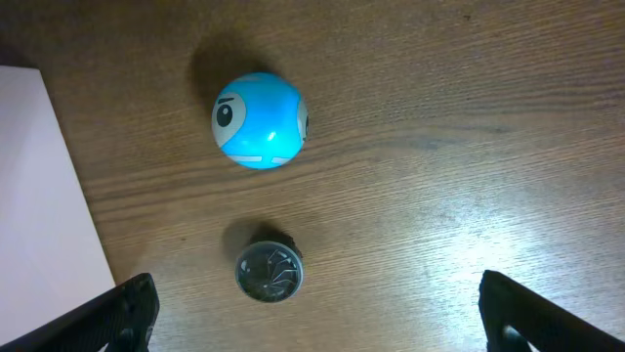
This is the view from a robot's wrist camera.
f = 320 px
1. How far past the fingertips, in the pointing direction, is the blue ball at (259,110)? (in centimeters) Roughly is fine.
10
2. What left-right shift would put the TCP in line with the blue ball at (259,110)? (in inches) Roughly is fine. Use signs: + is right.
-1
